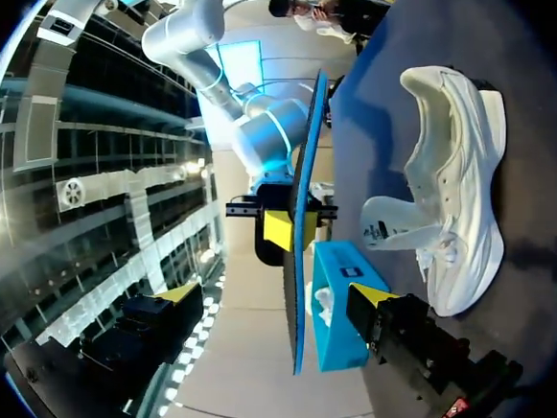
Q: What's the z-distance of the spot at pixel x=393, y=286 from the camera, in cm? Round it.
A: about 38cm
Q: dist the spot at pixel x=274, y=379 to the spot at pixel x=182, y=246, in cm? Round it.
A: about 565cm
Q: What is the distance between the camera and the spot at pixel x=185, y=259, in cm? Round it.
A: about 615cm
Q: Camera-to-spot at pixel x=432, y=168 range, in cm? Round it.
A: about 18cm
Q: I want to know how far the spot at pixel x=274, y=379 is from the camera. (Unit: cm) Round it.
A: about 135cm
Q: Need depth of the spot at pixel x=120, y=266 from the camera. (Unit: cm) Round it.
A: about 350cm
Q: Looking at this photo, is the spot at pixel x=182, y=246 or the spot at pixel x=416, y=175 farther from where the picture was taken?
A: the spot at pixel x=182, y=246
